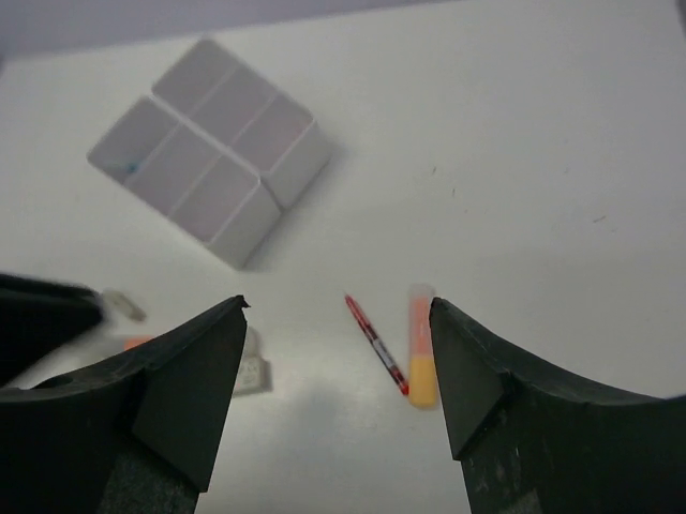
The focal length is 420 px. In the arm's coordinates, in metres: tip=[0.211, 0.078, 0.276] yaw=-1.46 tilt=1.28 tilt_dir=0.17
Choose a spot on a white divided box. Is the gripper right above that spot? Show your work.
White divided box: pixel (220, 150)
Where the gripper would land: (409, 384)
Error right in the image ≈ -0.179 m
Error up in the image ≈ 0.232 m
Image right, in the arm's axes = (cos(yaw), sin(yaw)) = (cos(-1.46), sin(-1.46)) = (0.111, -0.994)
Image up, in the arm's axes = (-sin(yaw), cos(yaw)) = (0.994, 0.111)
Move = error right × image right + error up × image up = -0.179 × (0.111, -0.994) + 0.232 × (0.994, 0.111) = (0.211, 0.204) m
New position = tip + move = (0.211, 0.078) + (0.211, 0.204) = (0.422, 0.282) m
Length of the move = √(0.211² + 0.204²) = 0.293 m
Lined up (within 0.02 m)? 0.293 ≥ 0.02, so no
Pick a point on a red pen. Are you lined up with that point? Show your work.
Red pen: pixel (354, 305)
Where the gripper would land: (409, 384)
Error right in the image ≈ -0.053 m
Error up in the image ≈ 0.080 m
Image right, in the arm's axes = (cos(yaw), sin(yaw)) = (cos(-1.46), sin(-1.46)) = (0.111, -0.994)
Image up, in the arm's axes = (-sin(yaw), cos(yaw)) = (0.994, 0.111)
Move = error right × image right + error up × image up = -0.053 × (0.111, -0.994) + 0.080 × (0.994, 0.111) = (0.074, 0.062) m
New position = tip + move = (0.211, 0.078) + (0.074, 0.062) = (0.285, 0.140) m
Length of the move = √(0.074² + 0.062²) = 0.097 m
Lined up (within 0.02 m)? 0.097 ≥ 0.02, so no
